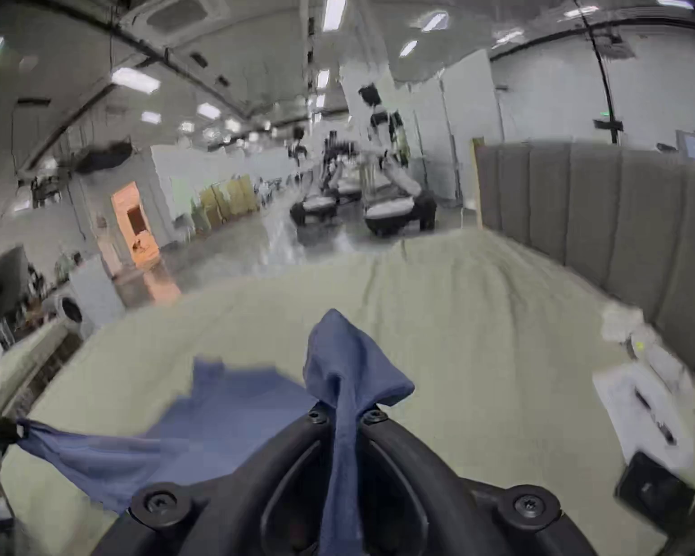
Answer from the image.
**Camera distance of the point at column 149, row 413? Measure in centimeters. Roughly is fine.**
39

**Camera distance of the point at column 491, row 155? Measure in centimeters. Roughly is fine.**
76

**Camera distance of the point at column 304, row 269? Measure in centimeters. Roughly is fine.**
95

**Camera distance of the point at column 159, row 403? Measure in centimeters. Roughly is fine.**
41

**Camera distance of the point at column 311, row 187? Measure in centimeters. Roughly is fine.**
369

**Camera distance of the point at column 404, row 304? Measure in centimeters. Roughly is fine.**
59

